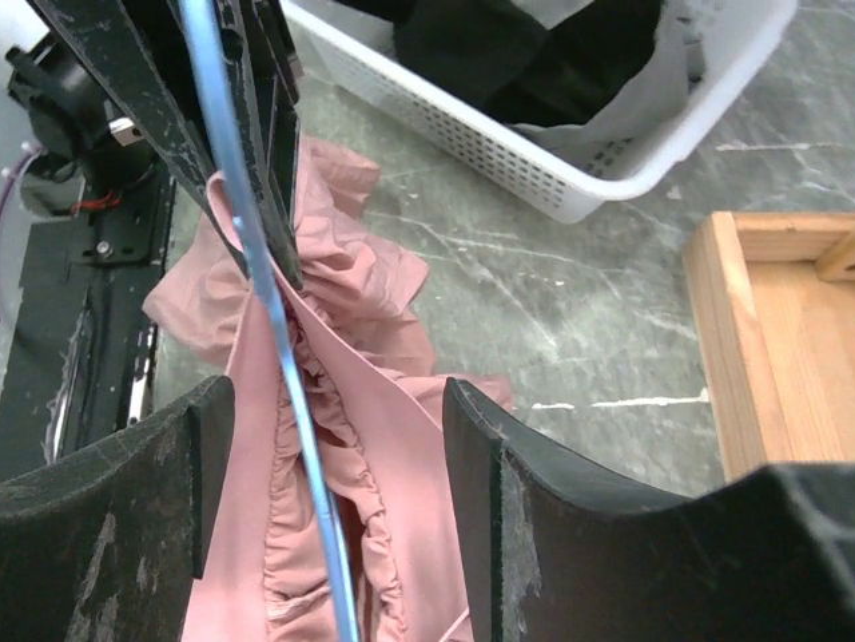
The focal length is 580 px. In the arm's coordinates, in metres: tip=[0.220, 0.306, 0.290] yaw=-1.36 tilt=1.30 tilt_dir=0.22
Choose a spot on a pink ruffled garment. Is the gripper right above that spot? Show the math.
Pink ruffled garment: pixel (380, 454)
Where the gripper would land: (357, 459)
Offset right in the image ≈ 0.008 m
Offset up in the image ≈ 0.001 m
Image right, in the arm's axes = (cos(yaw), sin(yaw)) = (cos(-1.36), sin(-1.36)) = (0.209, -0.978)
Image up, in the arm's axes = (-sin(yaw), cos(yaw)) = (0.978, 0.209)
Move = offset right * image right + offset up * image up = 0.008 * (0.209, -0.978) + 0.001 * (0.978, 0.209) = (0.003, -0.008) m
New position = tip + move = (0.220, 0.306) + (0.003, -0.008) = (0.223, 0.298) m
Length of the move = sqrt(0.003^2 + (-0.008)^2) = 0.009 m
Lined up (within 0.02 m)? 0.009 < 0.02, so yes
